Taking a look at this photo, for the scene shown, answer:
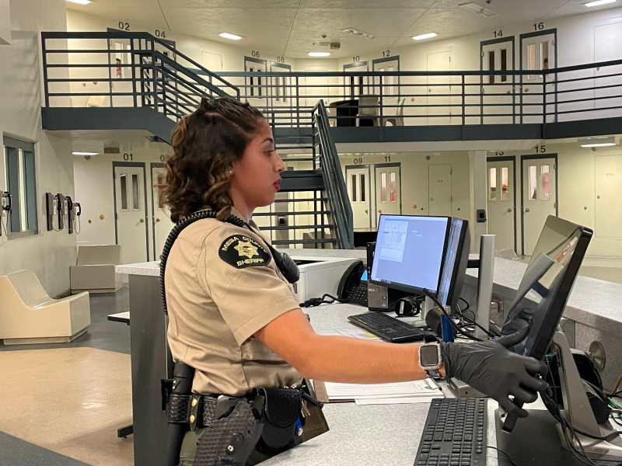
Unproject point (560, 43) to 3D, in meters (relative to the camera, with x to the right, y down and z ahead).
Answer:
(5.33, -4.04, 12.58)

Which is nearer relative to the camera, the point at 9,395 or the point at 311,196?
the point at 9,395

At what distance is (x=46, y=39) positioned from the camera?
891cm

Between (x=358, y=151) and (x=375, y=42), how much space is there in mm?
4594

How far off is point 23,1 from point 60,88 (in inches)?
83.7

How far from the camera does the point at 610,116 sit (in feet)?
39.7

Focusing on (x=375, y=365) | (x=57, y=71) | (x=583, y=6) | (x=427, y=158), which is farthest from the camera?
(x=427, y=158)

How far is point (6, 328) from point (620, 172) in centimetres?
1179

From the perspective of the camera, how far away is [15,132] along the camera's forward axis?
7.22 metres

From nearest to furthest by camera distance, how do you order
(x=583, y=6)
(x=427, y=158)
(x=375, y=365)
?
(x=375, y=365)
(x=583, y=6)
(x=427, y=158)

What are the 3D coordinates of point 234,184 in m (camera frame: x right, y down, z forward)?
(-0.17, -0.11, 1.34)

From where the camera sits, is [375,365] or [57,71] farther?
[57,71]

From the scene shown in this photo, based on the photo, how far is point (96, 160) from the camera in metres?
12.2

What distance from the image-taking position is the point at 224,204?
1.33 meters

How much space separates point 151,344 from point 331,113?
1248 cm

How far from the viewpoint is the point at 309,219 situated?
16422mm

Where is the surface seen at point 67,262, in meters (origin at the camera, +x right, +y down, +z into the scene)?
(-3.90, 0.47, 9.44)

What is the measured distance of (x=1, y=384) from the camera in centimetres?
496

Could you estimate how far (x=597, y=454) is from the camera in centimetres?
121

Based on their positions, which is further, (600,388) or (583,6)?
(583,6)

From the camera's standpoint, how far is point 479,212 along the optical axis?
11062 millimetres

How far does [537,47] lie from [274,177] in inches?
516

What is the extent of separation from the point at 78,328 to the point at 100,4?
274 inches
